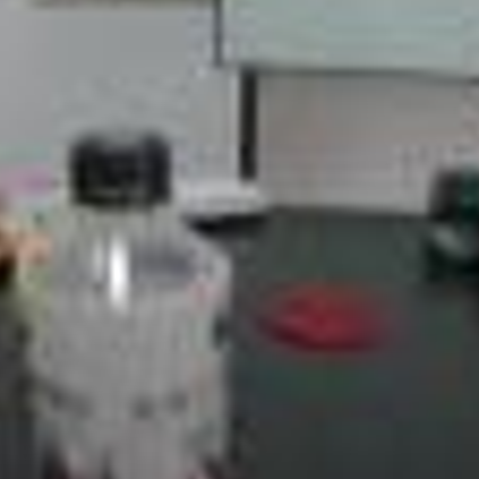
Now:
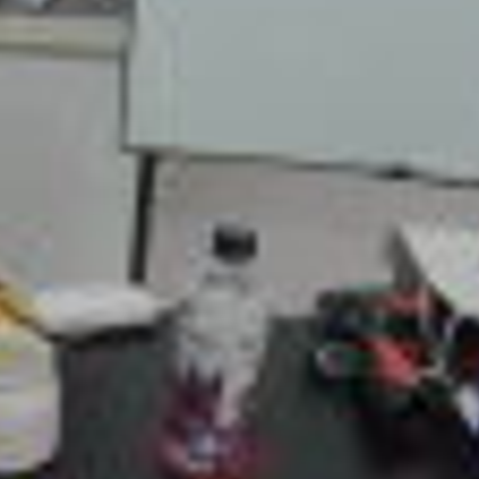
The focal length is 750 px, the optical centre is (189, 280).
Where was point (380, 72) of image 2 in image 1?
out of view
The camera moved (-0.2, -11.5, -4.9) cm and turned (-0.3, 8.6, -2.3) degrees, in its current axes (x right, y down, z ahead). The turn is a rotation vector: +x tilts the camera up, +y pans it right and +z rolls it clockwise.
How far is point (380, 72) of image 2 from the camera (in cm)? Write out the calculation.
Match in image 1: out of view, so can't triangulate
Depth ≈ 105.1 cm
